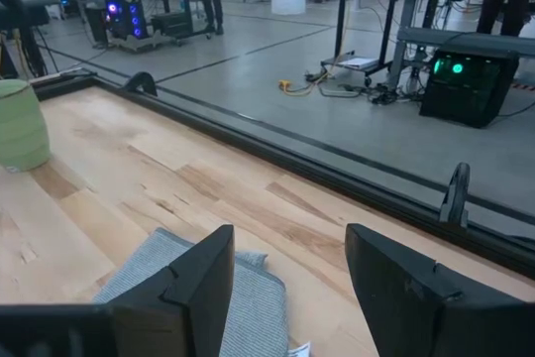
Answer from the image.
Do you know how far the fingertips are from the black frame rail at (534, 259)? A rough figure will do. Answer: approximately 278 millimetres
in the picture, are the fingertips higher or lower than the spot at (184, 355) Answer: higher
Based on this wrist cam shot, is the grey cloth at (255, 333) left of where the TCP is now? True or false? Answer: true
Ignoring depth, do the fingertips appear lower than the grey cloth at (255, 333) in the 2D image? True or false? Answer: false
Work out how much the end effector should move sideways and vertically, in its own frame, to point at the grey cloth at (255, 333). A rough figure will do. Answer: left: 14 millimetres / down: 127 millimetres
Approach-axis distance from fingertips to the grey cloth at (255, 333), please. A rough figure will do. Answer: approximately 79 millimetres
